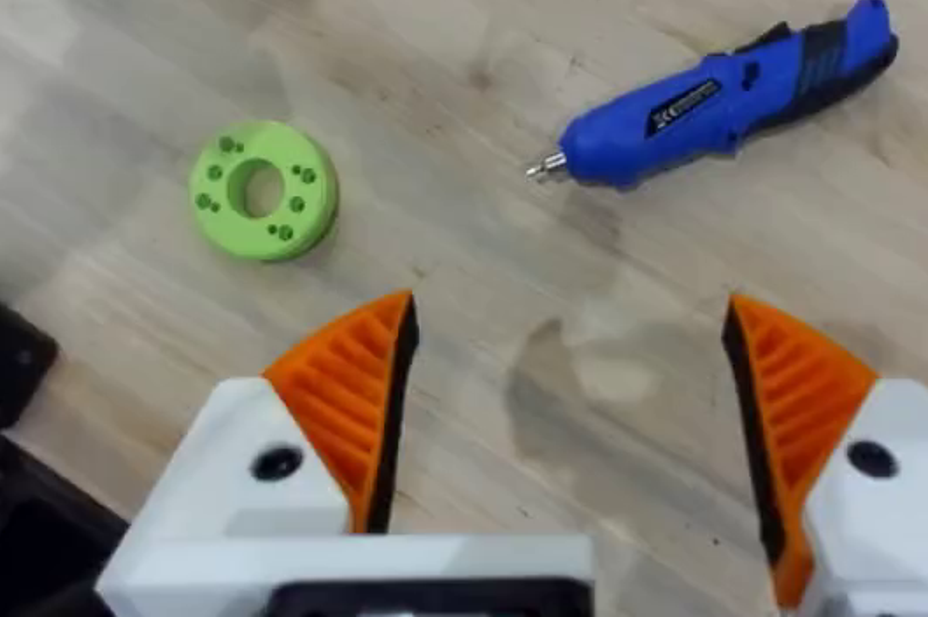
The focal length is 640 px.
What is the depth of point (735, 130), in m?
0.374
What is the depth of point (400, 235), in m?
0.418
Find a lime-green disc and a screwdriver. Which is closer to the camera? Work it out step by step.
Lime-green disc: at (274, 237), depth ~ 40.4 cm
Screwdriver: at (765, 85), depth ~ 36.6 cm
Compare the depths: 36.6 < 40.4
Closer: screwdriver
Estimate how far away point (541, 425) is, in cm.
40.9
